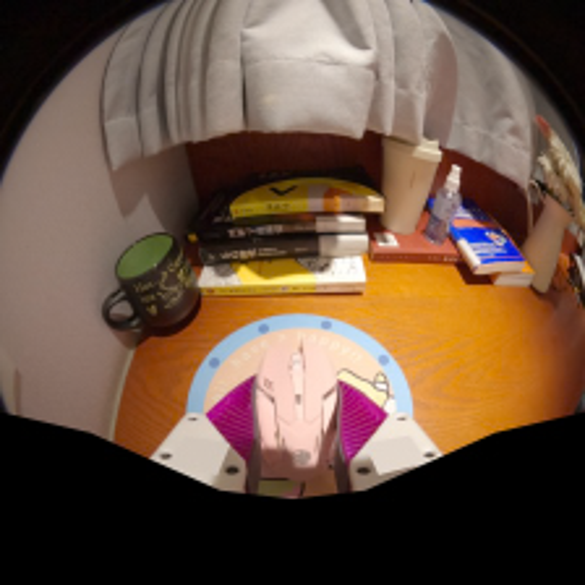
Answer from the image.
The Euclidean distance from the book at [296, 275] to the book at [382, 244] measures 14 centimeters.
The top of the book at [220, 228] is 7 centimeters above the table.
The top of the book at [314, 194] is 9 centimeters above the table.
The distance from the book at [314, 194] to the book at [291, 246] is 8 centimeters.
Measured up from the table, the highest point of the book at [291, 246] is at 5 centimeters.
